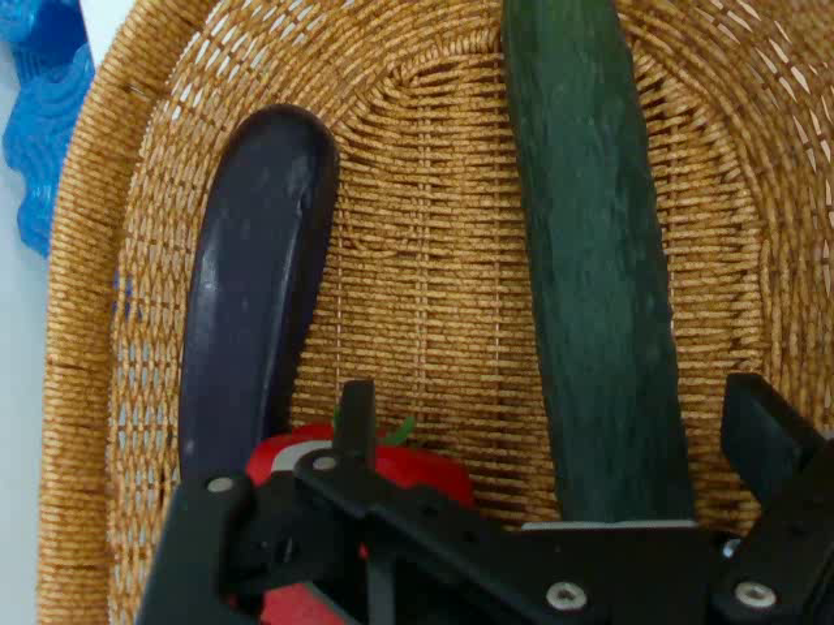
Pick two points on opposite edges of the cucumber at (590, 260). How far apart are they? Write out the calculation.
True size: about 3.6 cm
Edges: (531, 268), (664, 252)
Size in pixels = sqrt((664 - 531)^2 + (268 - 252)^2) = 134 px
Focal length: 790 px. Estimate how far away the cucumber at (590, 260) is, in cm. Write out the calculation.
Depth = focal length * true size / size in pixels = 790 * 3.6 / 134 = 21.2 cm
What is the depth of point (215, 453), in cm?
25.8
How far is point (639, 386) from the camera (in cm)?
20.4
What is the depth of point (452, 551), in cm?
10.5
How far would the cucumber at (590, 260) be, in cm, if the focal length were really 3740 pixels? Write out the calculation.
Depth = focal length * true size / size in pixels = 3740 * 3.6 / 134 = 100.5 cm
